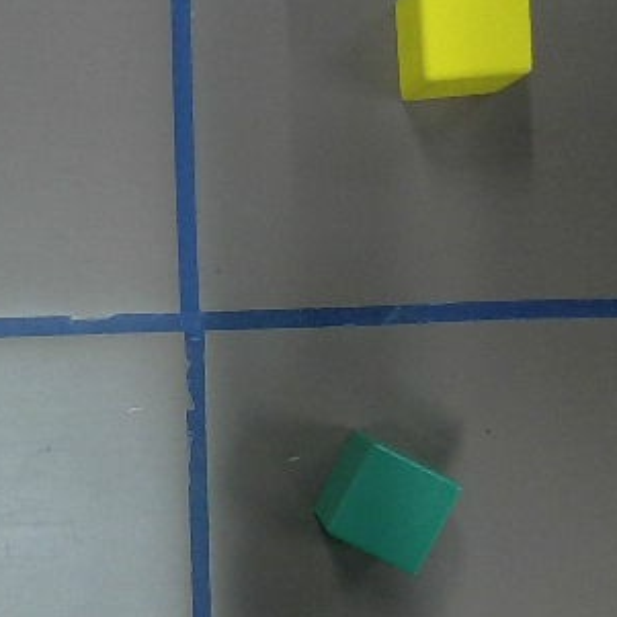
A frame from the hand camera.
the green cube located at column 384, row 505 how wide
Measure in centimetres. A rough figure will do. 6 cm.
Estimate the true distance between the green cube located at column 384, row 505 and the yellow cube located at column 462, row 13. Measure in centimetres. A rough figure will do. 23 cm.
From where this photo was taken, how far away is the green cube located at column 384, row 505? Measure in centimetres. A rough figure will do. 45 cm.
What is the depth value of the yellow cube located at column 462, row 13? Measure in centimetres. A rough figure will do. 43 cm.
